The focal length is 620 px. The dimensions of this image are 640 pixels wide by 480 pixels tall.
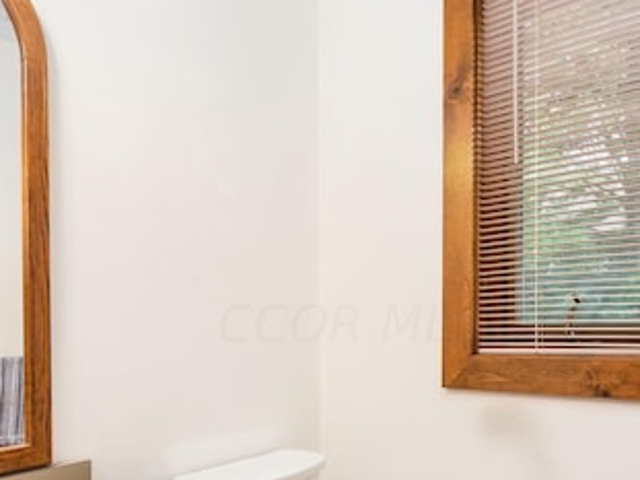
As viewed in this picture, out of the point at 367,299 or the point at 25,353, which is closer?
the point at 25,353

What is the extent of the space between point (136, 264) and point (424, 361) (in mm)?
829

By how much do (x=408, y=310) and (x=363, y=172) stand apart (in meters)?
0.46

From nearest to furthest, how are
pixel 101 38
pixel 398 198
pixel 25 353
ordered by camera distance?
pixel 25 353 → pixel 101 38 → pixel 398 198

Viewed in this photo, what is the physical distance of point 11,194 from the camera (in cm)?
135

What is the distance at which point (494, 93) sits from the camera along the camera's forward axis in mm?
1723

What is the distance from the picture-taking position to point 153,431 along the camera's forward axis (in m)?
1.51

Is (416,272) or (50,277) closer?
(50,277)

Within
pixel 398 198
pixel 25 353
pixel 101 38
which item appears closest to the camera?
pixel 25 353

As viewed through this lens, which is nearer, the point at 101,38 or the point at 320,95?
the point at 101,38

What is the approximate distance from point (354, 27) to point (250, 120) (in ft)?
1.58

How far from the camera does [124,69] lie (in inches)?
62.6

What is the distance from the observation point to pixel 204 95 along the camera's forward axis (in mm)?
1755

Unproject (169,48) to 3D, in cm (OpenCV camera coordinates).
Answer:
(-38, -48, 169)

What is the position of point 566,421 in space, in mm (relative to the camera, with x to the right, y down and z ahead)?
(615, 451, 1461)

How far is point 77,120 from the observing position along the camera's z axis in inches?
58.5

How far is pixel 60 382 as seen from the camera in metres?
1.38

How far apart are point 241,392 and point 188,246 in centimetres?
44

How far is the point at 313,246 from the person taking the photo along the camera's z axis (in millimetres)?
2030

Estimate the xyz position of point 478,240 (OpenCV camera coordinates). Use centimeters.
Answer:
(44, 1, 168)

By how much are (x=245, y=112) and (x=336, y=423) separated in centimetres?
99

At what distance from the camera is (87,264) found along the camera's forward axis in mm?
1461

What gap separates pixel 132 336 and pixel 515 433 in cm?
100
